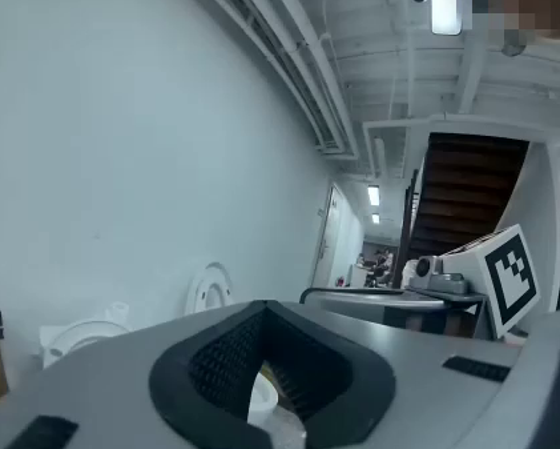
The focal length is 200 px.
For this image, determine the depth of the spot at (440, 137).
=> 187.3 cm
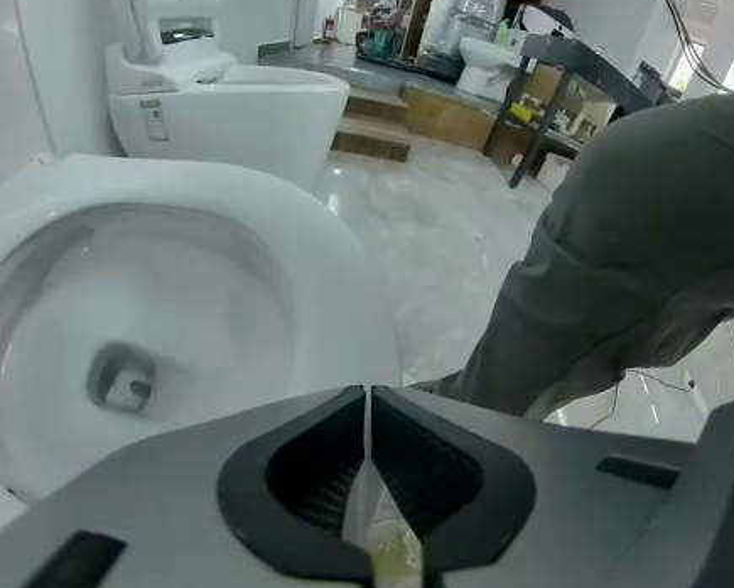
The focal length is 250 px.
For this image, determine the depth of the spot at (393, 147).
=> 113.1 cm
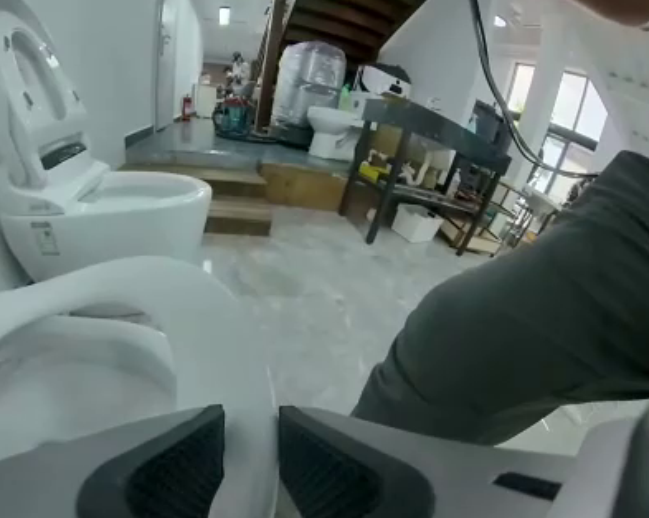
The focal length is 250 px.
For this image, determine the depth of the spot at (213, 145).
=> 198.4 cm
